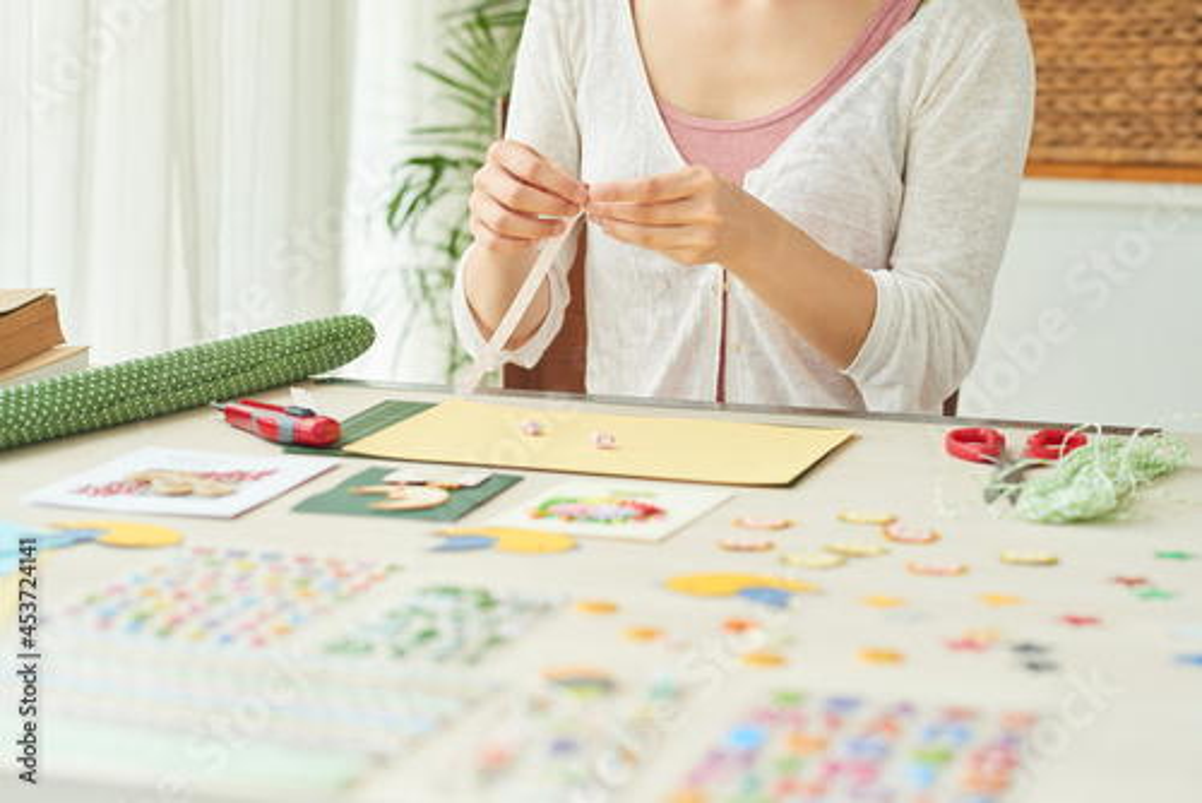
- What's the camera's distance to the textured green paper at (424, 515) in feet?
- It's roughly 5 feet from the lens.
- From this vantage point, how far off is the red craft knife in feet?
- About 5 feet.
